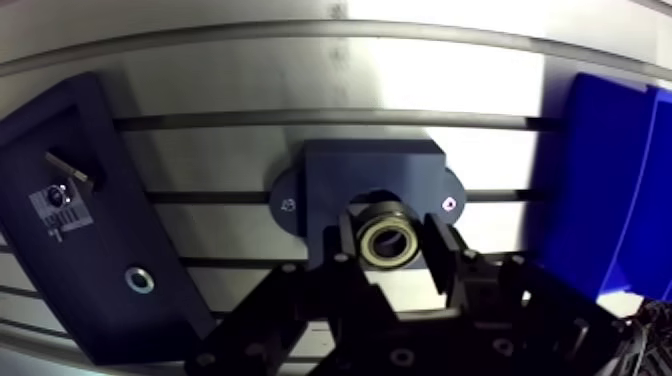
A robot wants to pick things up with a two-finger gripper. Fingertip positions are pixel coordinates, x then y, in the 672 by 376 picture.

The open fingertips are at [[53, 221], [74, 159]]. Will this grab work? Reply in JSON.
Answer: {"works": false, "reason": "blocked"}

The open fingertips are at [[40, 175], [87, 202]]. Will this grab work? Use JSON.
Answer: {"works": true}

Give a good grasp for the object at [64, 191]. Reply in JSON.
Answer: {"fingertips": [[41, 157], [86, 226]]}

